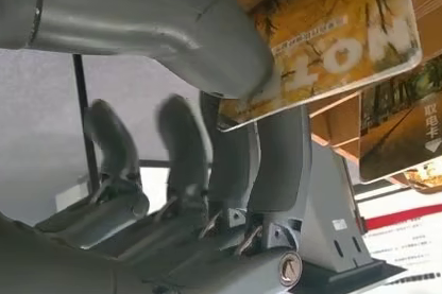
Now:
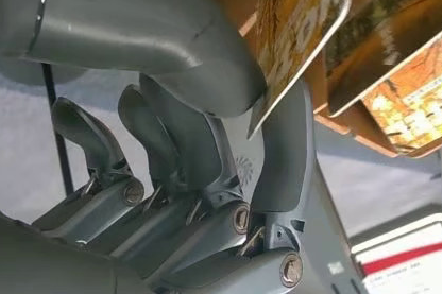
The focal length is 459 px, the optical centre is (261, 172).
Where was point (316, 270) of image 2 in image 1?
[319, 224]
